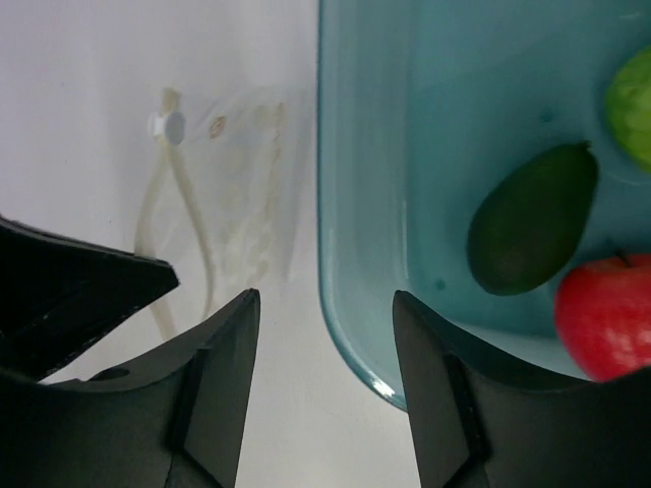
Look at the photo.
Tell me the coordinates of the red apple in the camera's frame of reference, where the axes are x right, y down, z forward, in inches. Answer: 5.5, 1.1, 7.9
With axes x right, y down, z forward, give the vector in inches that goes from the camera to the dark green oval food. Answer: 4.3, -0.5, 8.6
